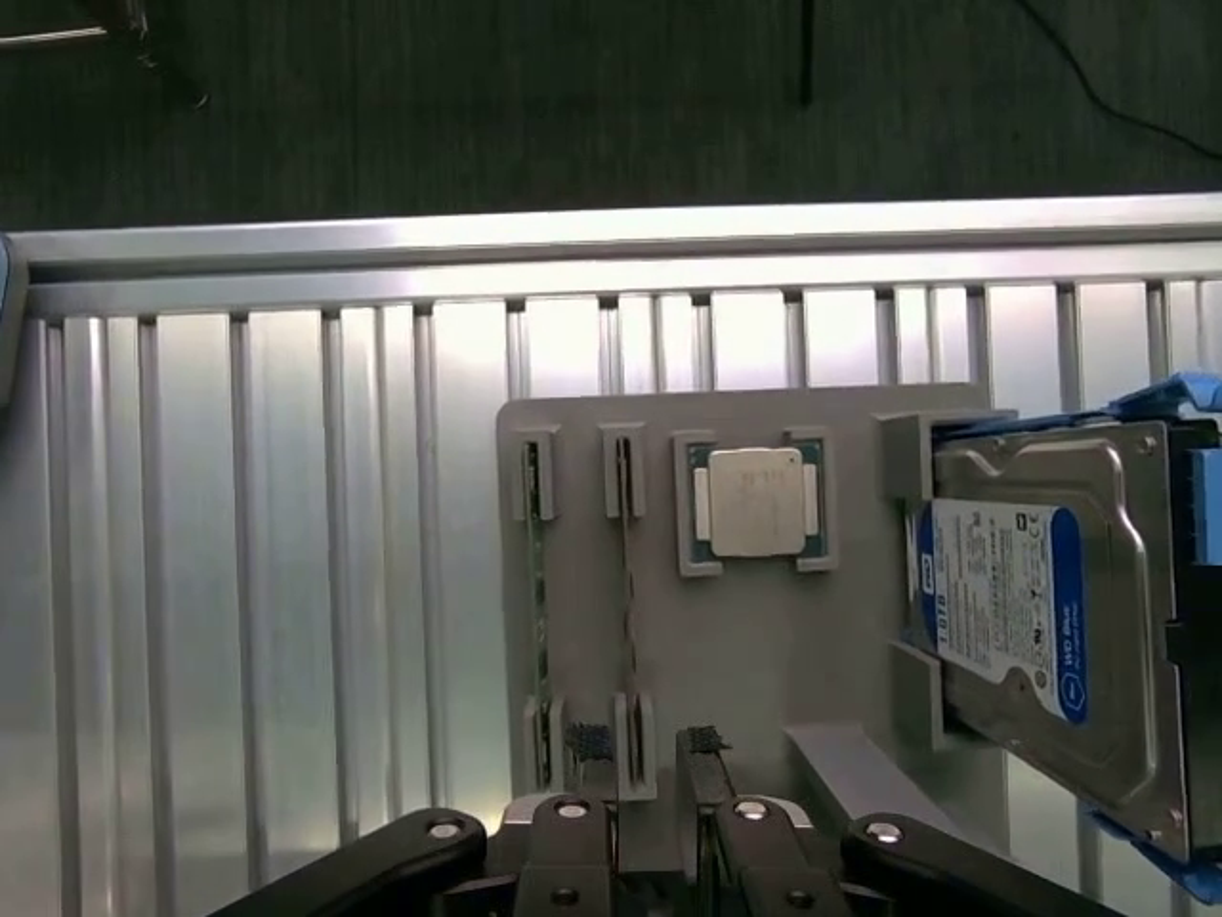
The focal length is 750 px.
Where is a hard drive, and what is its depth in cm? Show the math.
Position in the image: (1066, 606)
Edge pixels: (1066, 425), (1066, 788)
Span in the image = 788 - 425 = 363 px
True span ≈ 10.1 cm
Distance from the camera = focal length × true span / span in the image = 750 × 10.1 / 363 = 20.9 cm
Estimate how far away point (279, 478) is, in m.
0.321
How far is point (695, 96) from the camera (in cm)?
117.3
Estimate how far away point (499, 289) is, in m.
0.324
